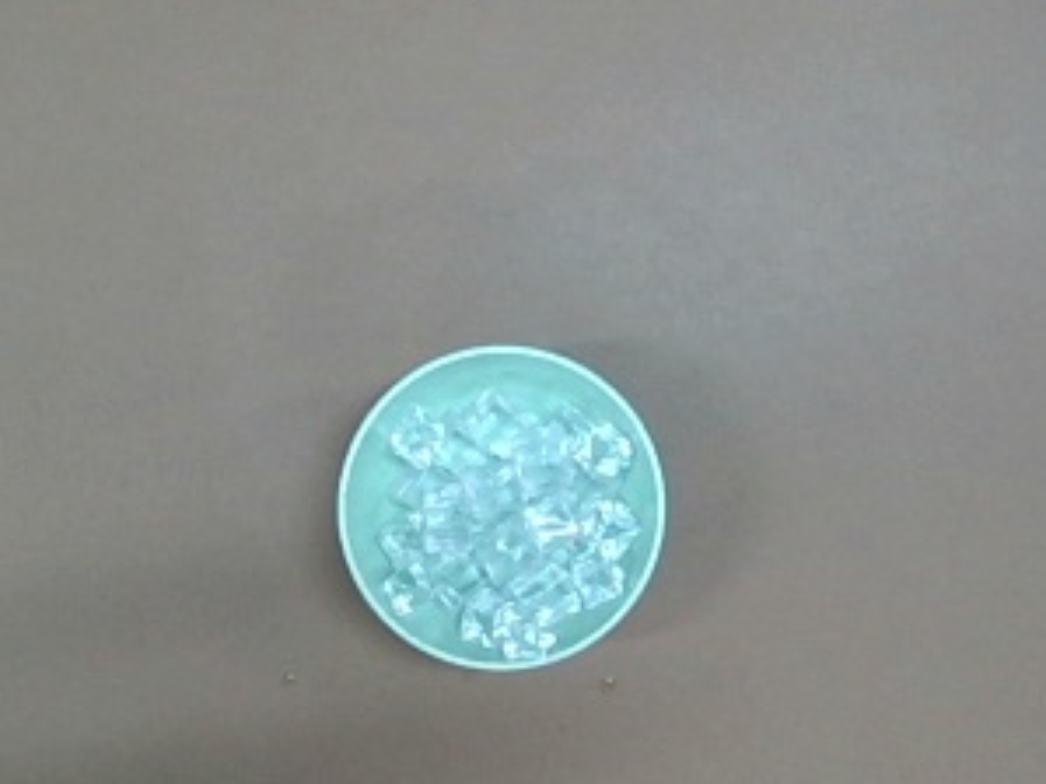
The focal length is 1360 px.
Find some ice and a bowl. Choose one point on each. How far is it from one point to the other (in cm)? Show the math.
Ice: pixel (505, 512), depth ≈ 58.1 cm
Bowl: pixel (369, 512), depth ≈ 56.9 cm
Gap across the image ≈ 5.6 cm
Depth gap = 58.1 - 56.9 = 1.2 cm
Distance = √(gap across the image² + depth gap²) = √(5.6² + 1.2²) = 5.7 cm
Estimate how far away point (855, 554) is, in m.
0.624
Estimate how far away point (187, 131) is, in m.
0.595
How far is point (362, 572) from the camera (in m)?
0.560
